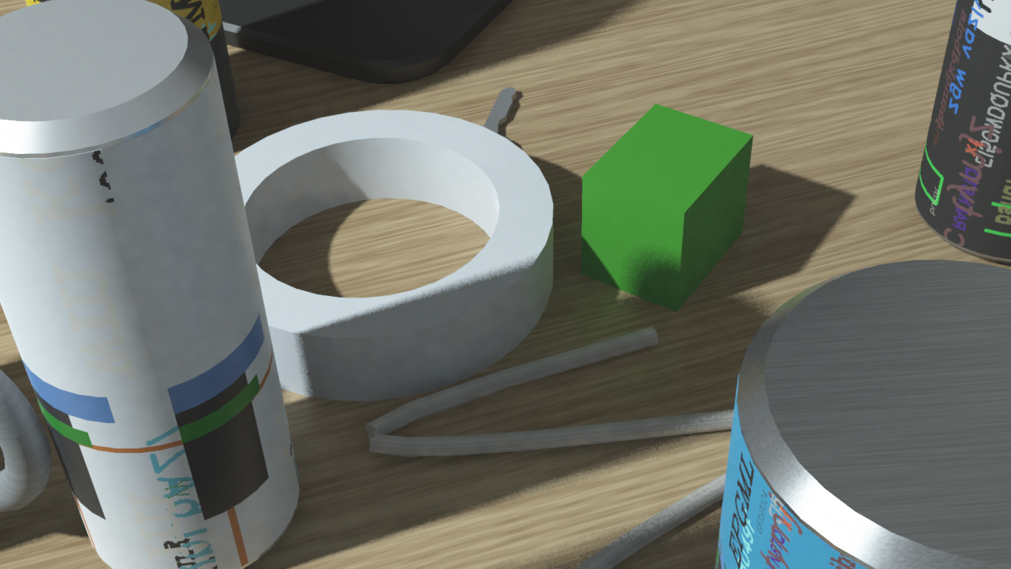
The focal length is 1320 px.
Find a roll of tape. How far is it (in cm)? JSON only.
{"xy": [423, 319], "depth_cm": 35.2}
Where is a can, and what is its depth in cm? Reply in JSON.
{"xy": [139, 286], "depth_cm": 25.4}
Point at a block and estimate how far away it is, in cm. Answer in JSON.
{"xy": [664, 205], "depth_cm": 36.5}
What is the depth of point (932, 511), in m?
0.191
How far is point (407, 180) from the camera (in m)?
0.427
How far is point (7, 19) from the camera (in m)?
0.258
